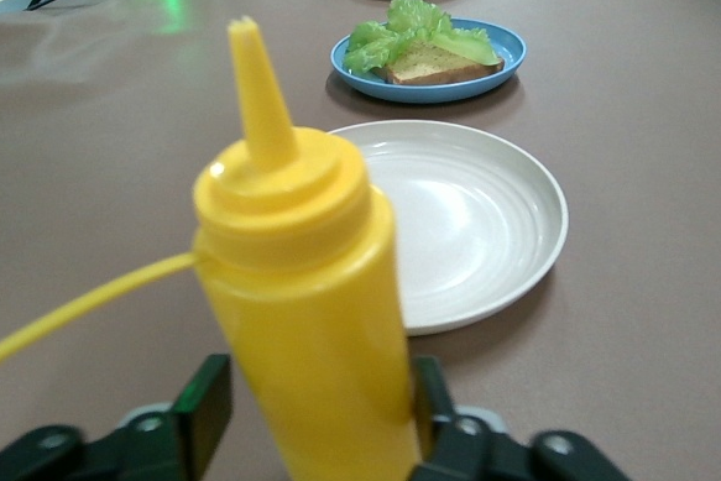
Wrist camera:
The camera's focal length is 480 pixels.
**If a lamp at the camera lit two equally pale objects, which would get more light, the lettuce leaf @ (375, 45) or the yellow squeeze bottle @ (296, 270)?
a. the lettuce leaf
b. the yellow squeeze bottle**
b. the yellow squeeze bottle

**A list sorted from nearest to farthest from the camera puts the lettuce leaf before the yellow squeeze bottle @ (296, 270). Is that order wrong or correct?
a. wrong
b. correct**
a. wrong

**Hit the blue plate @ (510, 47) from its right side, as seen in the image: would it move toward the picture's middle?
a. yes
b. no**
a. yes

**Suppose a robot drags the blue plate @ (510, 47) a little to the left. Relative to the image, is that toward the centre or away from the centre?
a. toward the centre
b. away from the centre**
a. toward the centre

